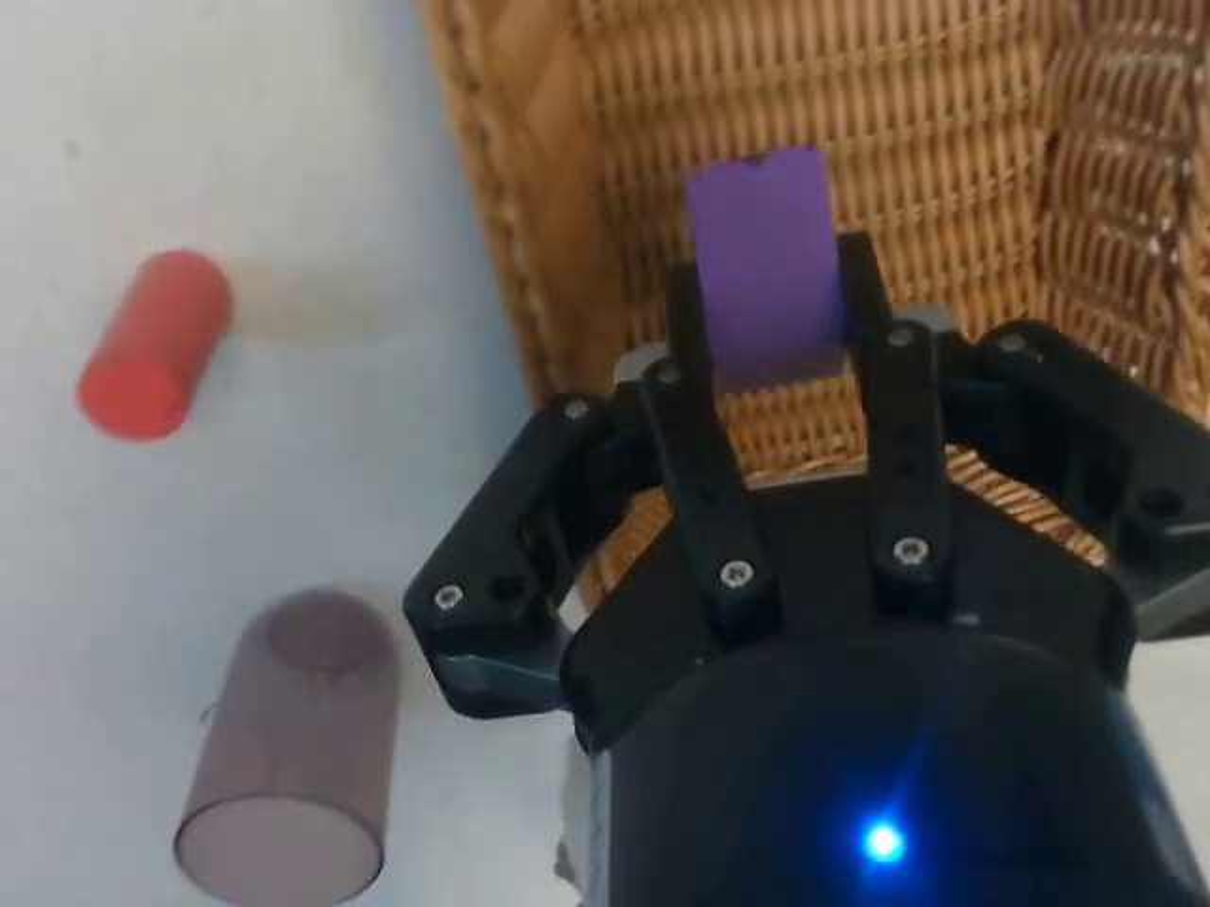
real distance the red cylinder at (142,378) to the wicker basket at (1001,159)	10 inches
